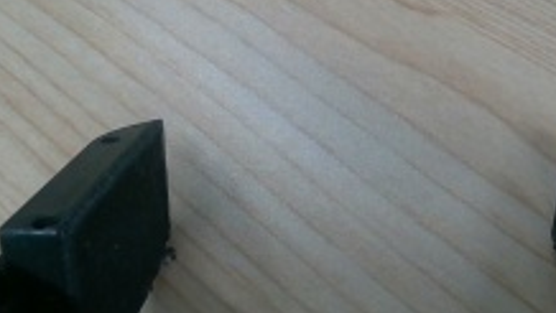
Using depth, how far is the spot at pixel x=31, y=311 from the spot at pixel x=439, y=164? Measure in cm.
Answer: 7.8 cm
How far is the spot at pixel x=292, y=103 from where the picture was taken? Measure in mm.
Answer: Around 119 mm.
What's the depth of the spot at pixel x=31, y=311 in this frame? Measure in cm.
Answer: 6.6 cm or so.
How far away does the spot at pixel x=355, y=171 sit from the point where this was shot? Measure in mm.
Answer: The depth is 111 mm.
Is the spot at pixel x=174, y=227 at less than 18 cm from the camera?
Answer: Yes.
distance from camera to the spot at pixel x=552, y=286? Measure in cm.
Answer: Estimated at 10.0 cm.
